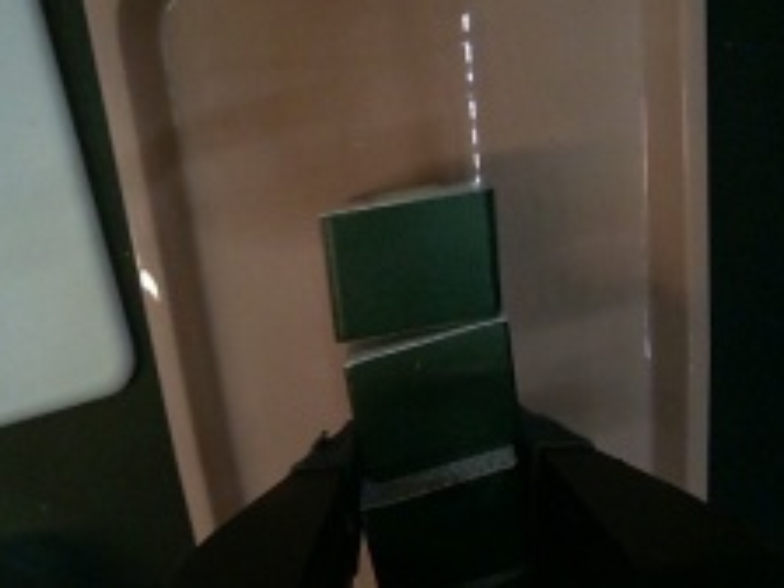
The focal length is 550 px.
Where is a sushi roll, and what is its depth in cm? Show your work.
Pixel: (421, 316)
Edge pixels: (331, 275), (494, 255)
Size in the image = sqrt((494 - 331)^2 + (275 - 255)^2) = 164 px
True size: about 3.3 cm
Depth = focal length * true size / size in the image = 550 * 3.3 / 164 = 11.1 cm
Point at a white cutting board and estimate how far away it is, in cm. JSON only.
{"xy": [33, 211], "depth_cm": 14.9}
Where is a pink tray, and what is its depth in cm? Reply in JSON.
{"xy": [264, 141], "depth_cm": 15.0}
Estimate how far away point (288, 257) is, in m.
0.157
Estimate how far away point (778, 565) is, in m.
0.076
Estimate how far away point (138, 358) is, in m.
0.161
